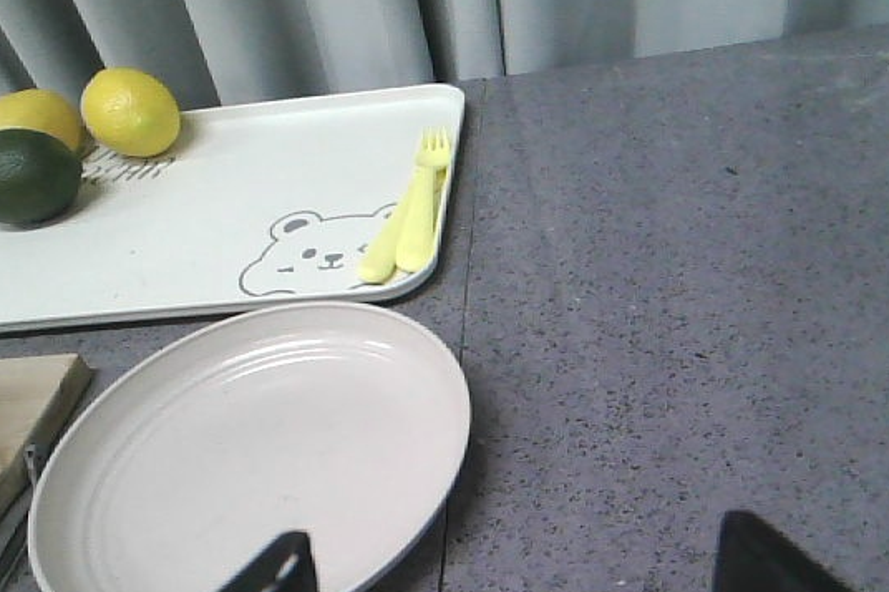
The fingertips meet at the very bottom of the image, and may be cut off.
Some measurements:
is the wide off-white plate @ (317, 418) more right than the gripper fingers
No.

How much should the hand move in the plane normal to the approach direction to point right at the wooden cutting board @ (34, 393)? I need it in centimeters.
Left: 25.8cm and down: 10.0cm.

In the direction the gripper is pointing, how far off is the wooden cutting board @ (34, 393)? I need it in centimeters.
30.4cm.

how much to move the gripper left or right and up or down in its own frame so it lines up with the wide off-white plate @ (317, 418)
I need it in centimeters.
Left: 10.1cm and down: 10.1cm.

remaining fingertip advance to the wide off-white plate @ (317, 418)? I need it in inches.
10.8in.

